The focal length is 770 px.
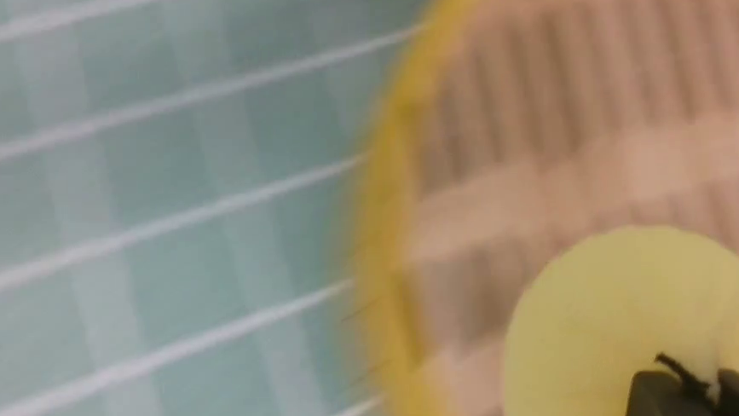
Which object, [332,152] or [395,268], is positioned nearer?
[395,268]

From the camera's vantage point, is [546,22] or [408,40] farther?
[408,40]

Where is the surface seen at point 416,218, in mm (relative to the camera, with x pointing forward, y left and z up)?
(228, -14, -3)

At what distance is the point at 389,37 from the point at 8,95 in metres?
0.13

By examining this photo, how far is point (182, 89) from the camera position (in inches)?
10.60

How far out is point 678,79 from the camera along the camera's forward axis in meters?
0.26

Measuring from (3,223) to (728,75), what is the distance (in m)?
0.24

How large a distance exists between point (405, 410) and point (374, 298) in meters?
0.03

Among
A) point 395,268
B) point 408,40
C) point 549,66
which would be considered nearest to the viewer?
point 395,268

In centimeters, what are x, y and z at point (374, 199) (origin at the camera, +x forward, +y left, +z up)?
(21.9, -0.1, 0.2)

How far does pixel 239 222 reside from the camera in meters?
0.26

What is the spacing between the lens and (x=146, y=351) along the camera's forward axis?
244mm

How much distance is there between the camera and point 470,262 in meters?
0.23

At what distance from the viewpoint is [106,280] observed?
9.78 inches

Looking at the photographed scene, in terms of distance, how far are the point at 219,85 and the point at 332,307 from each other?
0.09 meters

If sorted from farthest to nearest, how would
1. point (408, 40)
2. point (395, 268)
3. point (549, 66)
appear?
point (408, 40)
point (549, 66)
point (395, 268)

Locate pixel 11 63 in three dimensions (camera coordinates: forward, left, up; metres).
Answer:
(0.264, 0.120, 0.048)

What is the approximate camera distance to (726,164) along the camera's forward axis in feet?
0.85

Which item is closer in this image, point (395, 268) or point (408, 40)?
point (395, 268)

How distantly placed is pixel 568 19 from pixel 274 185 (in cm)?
11.2

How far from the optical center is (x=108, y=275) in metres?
0.25

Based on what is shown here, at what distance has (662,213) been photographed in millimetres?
251

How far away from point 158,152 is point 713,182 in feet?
0.61
